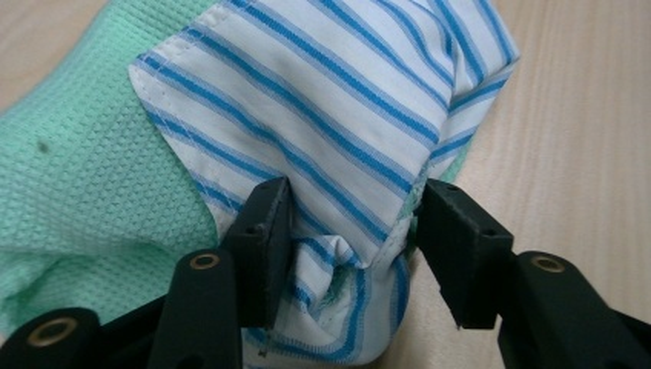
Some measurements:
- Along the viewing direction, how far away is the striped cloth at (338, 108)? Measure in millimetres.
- 90 mm
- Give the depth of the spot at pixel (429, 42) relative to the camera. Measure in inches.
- 4.0 in
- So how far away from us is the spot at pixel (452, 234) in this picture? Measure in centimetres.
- 7.7 cm
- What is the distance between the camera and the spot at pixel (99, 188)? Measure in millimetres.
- 97 mm
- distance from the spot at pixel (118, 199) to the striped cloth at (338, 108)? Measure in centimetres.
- 6.8 cm
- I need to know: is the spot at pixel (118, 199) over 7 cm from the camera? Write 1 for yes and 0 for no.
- 1
